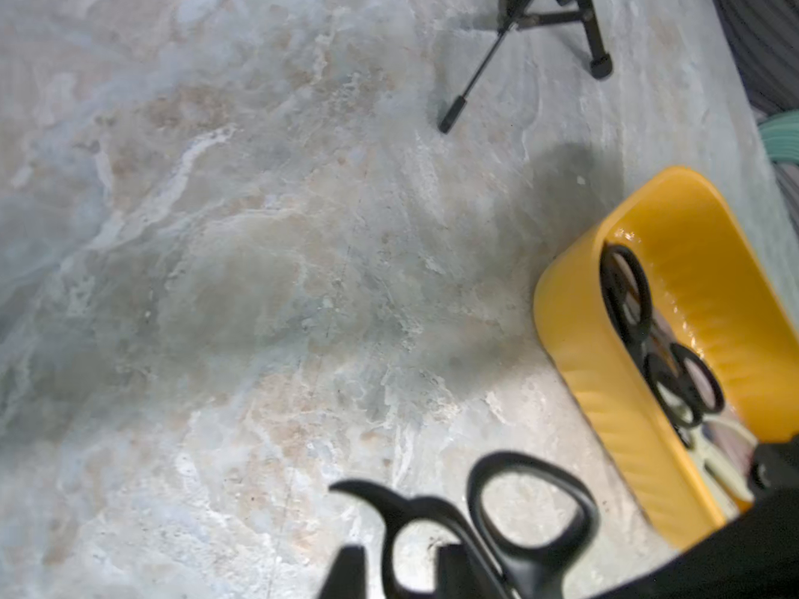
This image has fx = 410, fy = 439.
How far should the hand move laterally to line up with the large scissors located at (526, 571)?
3.2 centimeters right.
